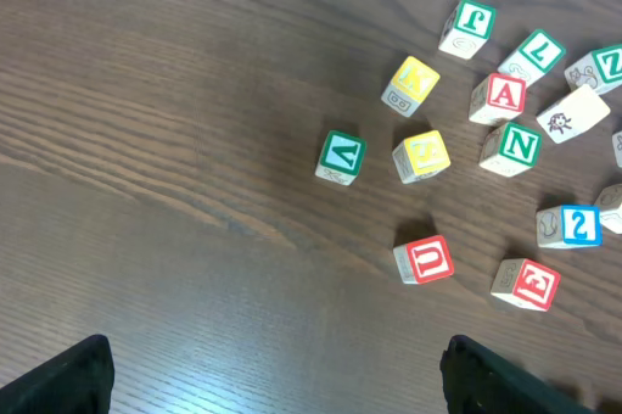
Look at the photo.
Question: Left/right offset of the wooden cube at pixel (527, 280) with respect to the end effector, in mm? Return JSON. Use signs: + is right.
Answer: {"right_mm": 187}

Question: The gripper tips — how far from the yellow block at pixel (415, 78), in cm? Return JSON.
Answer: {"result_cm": 28.3}

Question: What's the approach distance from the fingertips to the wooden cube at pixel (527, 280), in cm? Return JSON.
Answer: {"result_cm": 17.0}

